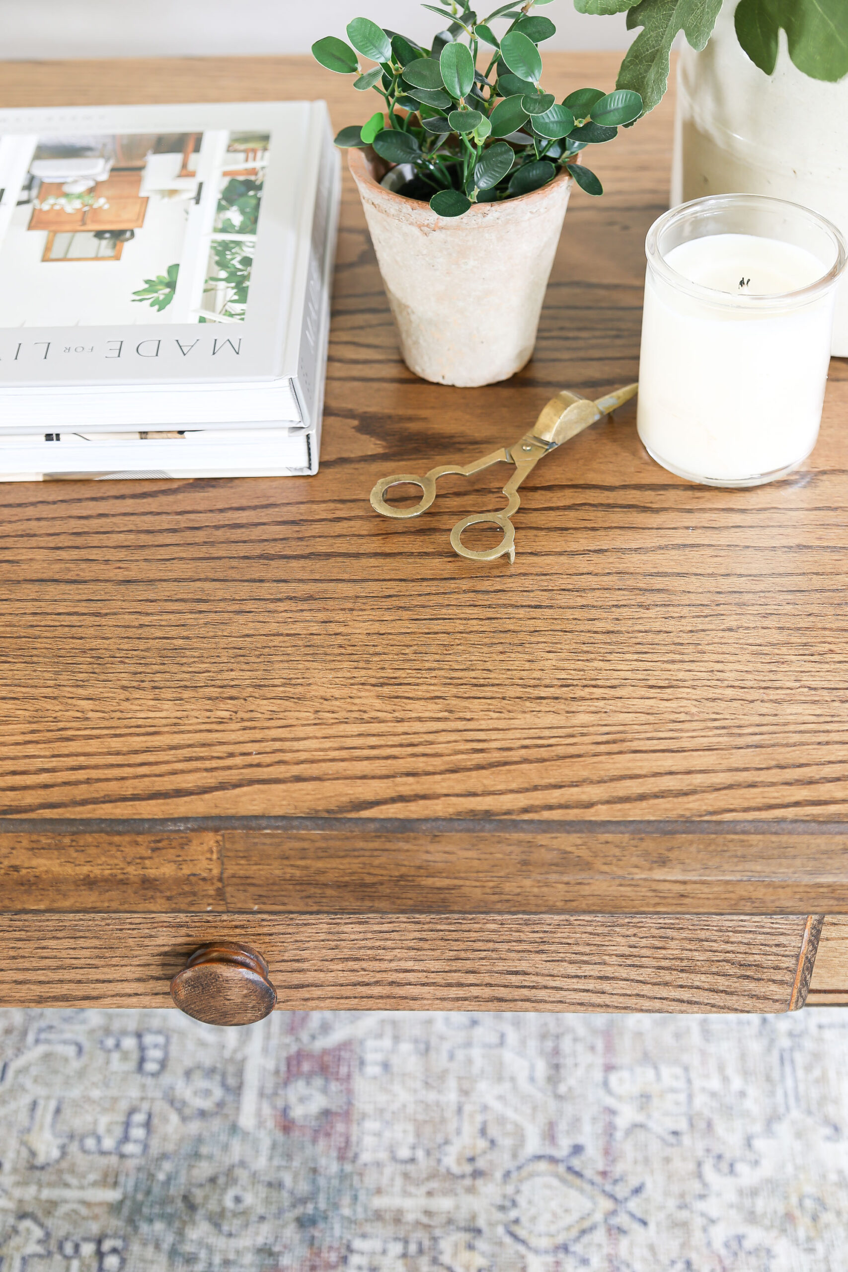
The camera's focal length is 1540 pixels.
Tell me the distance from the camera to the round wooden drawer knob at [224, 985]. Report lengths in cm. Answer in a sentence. The depth of the round wooden drawer knob at [224, 985] is 63.8 centimeters.
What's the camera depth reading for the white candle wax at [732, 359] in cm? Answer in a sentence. The white candle wax at [732, 359] is at a depth of 61.8 centimeters.
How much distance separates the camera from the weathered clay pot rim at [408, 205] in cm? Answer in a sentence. The range from the camera to the weathered clay pot rim at [408, 205] is 63.5 centimeters.
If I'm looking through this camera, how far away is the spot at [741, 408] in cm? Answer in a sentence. The spot at [741, 408] has a depth from the camera of 63.3 centimeters.
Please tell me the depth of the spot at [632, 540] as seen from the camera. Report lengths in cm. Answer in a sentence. The spot at [632, 540] appears at a camera distance of 65.3 centimeters.
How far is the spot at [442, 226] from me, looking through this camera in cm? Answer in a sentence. The scene depth at the spot at [442, 226] is 63.4 centimeters.
